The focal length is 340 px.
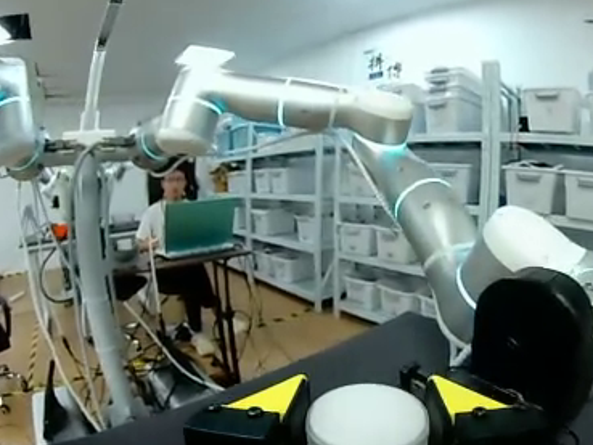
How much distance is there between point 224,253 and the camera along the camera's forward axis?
1.52 metres

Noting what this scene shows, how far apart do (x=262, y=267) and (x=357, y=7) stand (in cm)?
251.8

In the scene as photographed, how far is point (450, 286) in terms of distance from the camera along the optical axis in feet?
1.16

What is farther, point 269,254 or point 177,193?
point 269,254

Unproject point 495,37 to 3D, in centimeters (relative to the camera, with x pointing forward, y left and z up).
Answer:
(180.8, -127.9, 135.7)

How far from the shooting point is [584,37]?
1.31m

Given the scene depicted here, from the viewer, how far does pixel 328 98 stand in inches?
23.01

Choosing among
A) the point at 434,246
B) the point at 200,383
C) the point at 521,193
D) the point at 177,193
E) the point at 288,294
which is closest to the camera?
the point at 434,246

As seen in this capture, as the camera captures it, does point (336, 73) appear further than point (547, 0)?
Yes

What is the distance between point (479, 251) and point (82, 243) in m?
1.04

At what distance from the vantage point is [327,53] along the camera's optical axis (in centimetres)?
310.5

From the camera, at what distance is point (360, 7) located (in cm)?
242.3

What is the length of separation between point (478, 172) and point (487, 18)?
1.28 m

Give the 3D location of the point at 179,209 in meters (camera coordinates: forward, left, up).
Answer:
(1.413, 0.513, 0.065)

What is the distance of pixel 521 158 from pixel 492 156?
286mm

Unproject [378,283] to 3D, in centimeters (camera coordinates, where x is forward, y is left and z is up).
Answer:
(211.1, -52.5, -39.2)

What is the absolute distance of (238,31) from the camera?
10.100 feet

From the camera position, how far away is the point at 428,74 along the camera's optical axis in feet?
5.89

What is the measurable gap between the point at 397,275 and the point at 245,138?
2.17 meters

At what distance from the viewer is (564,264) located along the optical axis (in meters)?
0.25

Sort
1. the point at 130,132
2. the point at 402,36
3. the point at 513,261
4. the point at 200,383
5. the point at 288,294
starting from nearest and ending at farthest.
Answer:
the point at 513,261 → the point at 130,132 → the point at 200,383 → the point at 402,36 → the point at 288,294

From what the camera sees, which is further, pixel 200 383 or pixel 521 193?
pixel 521 193

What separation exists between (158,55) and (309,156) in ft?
7.99
